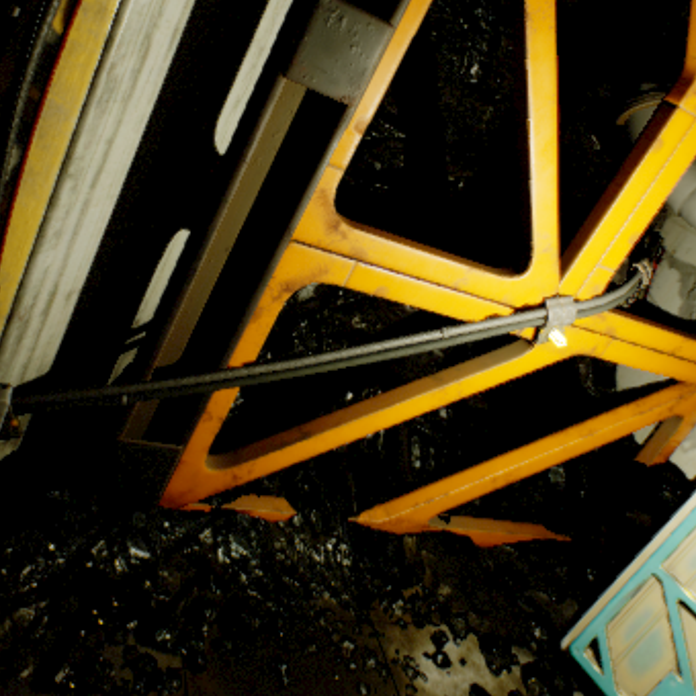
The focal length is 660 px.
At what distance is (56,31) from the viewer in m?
2.71

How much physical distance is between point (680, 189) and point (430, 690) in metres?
4.50

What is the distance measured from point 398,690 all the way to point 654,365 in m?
3.20

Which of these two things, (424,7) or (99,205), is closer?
(424,7)

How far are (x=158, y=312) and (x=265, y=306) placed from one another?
0.65 m

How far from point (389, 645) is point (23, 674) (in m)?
2.49

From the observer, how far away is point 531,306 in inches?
190

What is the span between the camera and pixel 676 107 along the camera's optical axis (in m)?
4.17

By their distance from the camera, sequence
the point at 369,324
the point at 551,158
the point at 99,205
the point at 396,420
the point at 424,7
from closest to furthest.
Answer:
1. the point at 424,7
2. the point at 99,205
3. the point at 551,158
4. the point at 396,420
5. the point at 369,324

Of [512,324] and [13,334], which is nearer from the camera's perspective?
[13,334]

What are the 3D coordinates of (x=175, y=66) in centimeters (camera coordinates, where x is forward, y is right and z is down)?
(329, -94, -152)

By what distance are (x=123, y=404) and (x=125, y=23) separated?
88.6 inches

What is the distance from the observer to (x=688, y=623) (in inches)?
214

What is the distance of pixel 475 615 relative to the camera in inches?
227

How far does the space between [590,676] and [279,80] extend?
5030 millimetres

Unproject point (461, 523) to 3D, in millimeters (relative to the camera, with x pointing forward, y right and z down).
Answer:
(6341, 1003, 1499)

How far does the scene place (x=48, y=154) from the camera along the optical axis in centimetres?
304

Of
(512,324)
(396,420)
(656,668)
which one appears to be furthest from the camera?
(656,668)

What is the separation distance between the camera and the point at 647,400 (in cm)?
622

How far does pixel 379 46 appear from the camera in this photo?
3.20 metres

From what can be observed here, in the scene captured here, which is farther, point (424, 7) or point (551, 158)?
point (551, 158)

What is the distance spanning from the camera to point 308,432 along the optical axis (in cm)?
495

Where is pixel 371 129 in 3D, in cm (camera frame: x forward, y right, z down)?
(536, 20, -187)
